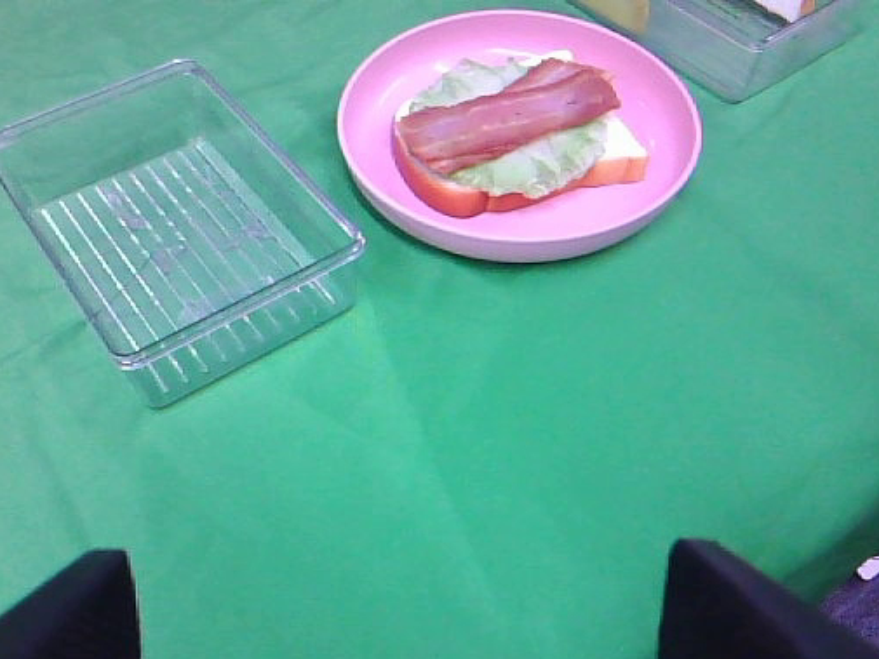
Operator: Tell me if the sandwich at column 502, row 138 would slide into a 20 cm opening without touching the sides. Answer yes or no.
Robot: yes
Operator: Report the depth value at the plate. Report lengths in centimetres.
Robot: I'd estimate 49.1 cm.
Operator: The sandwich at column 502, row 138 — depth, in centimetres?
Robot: The depth is 49.2 cm.
